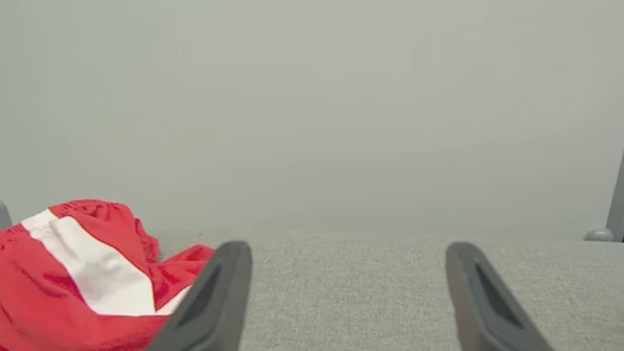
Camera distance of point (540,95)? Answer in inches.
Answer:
Around 25.7 in
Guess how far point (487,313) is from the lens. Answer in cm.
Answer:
Around 8.2 cm
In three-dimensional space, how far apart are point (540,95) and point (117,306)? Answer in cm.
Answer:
Around 56.7 cm
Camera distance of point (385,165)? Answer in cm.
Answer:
Around 73.2 cm
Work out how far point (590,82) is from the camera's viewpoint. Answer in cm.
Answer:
Around 63.3 cm
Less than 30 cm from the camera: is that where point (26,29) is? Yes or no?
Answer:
No
